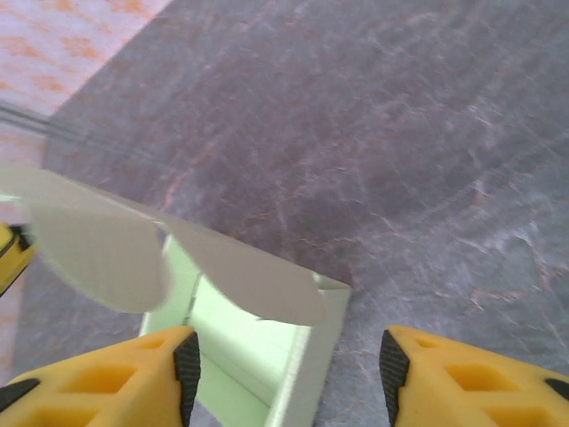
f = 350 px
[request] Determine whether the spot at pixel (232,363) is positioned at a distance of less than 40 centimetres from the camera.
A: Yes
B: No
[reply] A: Yes
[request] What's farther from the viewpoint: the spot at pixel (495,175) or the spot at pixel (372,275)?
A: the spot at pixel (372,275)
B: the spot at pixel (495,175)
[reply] A: the spot at pixel (372,275)
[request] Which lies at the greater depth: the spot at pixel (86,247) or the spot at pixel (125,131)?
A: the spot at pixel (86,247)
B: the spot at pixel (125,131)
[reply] B: the spot at pixel (125,131)
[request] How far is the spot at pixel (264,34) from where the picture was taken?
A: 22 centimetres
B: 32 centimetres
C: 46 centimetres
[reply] B: 32 centimetres
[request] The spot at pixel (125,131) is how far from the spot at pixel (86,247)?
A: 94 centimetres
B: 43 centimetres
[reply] B: 43 centimetres
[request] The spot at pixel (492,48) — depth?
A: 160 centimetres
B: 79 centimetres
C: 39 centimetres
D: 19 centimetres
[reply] D: 19 centimetres
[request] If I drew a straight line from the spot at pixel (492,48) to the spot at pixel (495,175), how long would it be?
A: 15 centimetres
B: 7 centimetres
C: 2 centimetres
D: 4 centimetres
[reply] B: 7 centimetres
